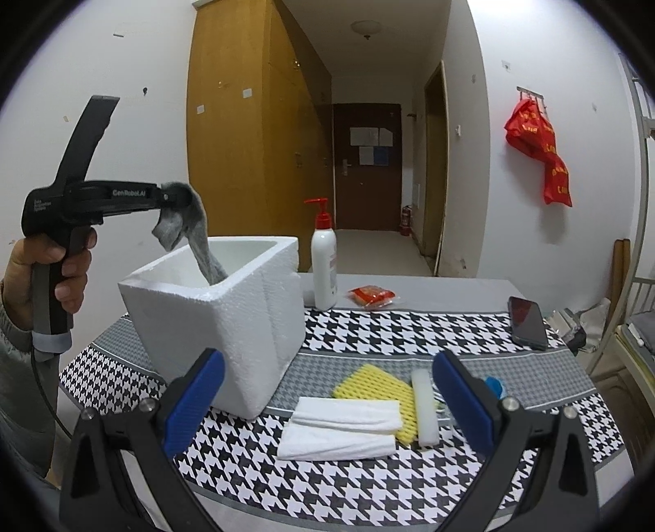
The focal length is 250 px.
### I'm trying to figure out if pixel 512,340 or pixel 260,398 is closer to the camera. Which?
Pixel 260,398.

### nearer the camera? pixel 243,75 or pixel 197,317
Pixel 197,317.

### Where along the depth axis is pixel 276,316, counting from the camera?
0.276 metres.

